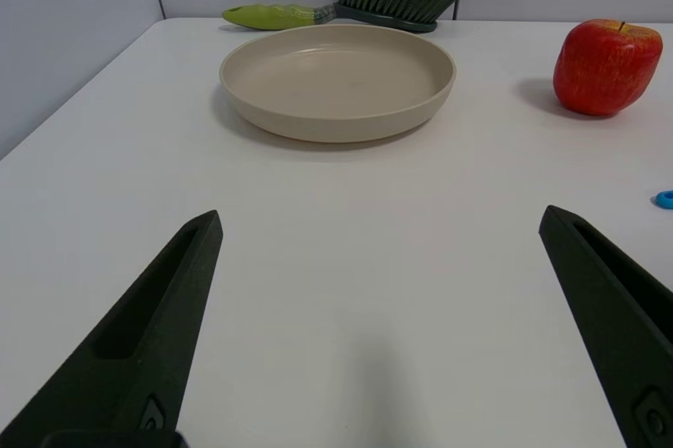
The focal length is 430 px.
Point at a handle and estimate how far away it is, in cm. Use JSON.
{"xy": [270, 22], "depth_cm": 54.0}
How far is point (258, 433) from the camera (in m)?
0.175
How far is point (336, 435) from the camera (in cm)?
17.5
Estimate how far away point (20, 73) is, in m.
0.364
